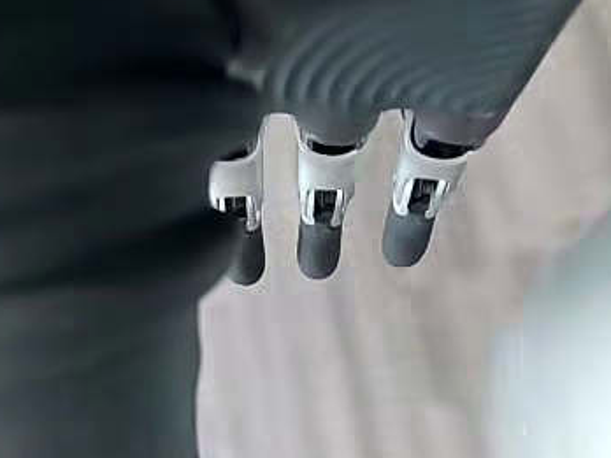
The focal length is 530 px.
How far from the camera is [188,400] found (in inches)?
2.67

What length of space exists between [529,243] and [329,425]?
0.346m

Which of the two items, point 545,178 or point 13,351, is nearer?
point 13,351

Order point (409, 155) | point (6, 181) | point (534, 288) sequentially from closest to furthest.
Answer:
point (6, 181)
point (409, 155)
point (534, 288)

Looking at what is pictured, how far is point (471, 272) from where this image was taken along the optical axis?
0.649m

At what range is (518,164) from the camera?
651 millimetres

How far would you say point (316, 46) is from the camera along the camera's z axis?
7.6 cm

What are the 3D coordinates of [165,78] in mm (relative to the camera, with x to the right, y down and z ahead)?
(-14, -14, 54)

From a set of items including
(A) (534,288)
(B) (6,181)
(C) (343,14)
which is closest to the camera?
(B) (6,181)

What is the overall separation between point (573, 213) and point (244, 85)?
61.6 cm

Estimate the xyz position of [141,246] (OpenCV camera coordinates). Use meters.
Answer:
(-0.018, 0.002, 0.057)

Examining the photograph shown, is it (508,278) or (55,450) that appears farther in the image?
(508,278)

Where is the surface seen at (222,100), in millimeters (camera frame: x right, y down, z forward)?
(-9, -14, 62)

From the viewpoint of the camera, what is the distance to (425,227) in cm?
18.8

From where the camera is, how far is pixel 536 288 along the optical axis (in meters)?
0.604

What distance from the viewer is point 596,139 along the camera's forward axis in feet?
2.011

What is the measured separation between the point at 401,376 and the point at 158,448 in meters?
0.639

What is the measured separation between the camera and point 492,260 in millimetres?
639

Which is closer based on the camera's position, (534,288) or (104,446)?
(104,446)

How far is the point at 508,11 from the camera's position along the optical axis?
78mm

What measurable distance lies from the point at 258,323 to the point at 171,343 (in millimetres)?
752

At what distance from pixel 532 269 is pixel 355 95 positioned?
584 mm

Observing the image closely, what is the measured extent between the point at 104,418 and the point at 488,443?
2.032 ft
